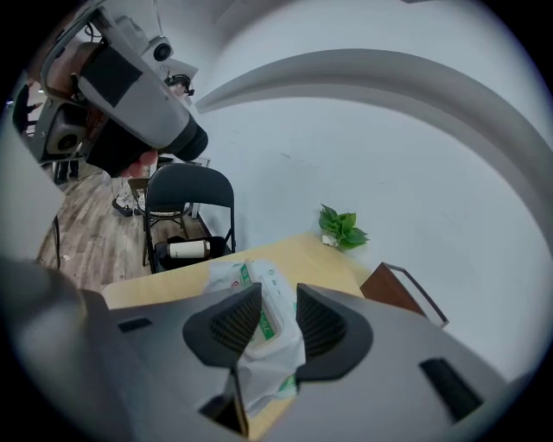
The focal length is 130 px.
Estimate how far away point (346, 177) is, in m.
0.472
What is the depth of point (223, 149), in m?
1.063
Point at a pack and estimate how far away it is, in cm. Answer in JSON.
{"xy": [228, 274], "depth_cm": 17.7}
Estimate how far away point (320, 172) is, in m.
0.536
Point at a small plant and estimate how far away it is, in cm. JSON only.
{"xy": [341, 225], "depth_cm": 42.9}
